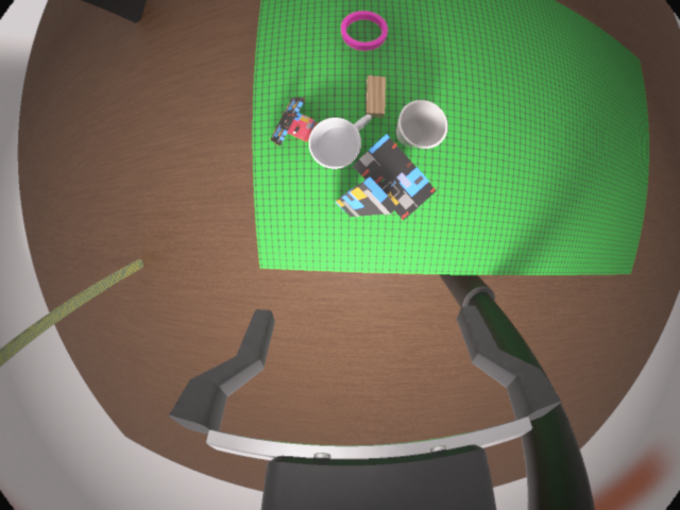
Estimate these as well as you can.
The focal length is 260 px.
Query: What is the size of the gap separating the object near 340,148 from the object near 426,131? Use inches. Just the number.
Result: 1.9
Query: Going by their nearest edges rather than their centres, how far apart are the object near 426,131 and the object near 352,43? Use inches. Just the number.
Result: 6.6
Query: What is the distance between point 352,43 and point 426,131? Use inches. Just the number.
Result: 9.3
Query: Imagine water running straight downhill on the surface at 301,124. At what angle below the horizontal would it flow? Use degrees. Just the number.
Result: 0
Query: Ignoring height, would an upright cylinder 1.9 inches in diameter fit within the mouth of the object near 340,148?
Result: Yes.
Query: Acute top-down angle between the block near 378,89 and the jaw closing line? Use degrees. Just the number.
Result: 87
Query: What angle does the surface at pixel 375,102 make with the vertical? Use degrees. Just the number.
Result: 90
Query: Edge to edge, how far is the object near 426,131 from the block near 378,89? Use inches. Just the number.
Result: 1.2
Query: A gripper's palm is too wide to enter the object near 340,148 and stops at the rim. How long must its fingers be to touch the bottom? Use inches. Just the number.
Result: 2.7
